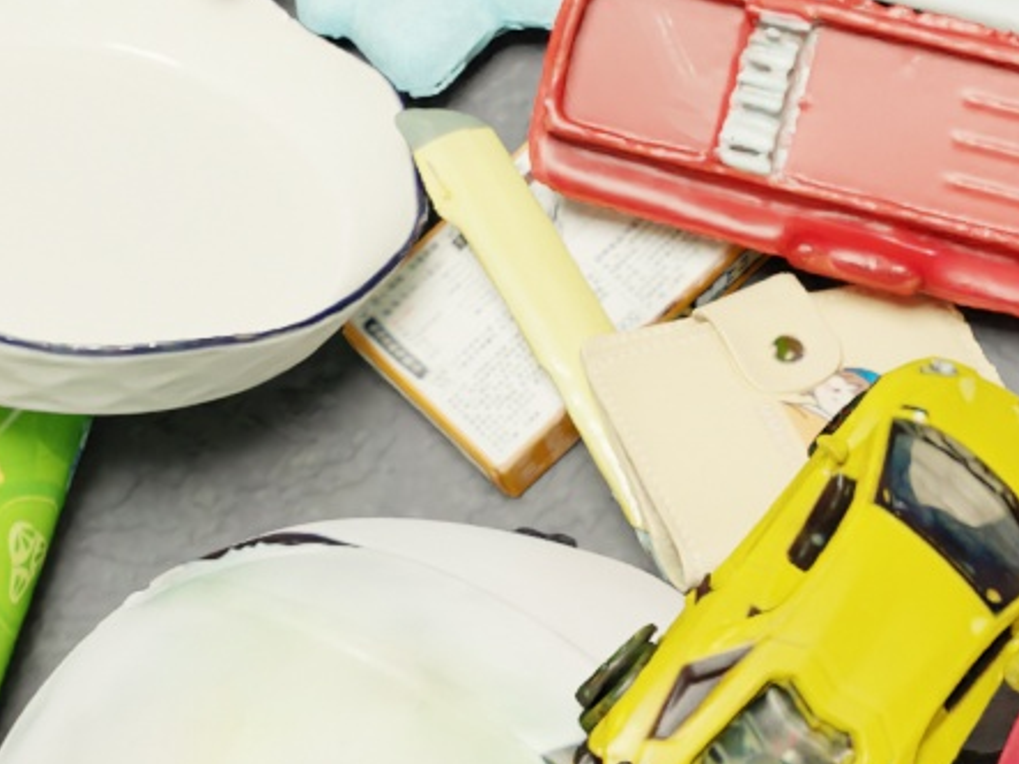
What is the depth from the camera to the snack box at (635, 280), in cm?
64.3
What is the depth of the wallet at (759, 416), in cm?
58.9
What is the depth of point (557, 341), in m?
0.594
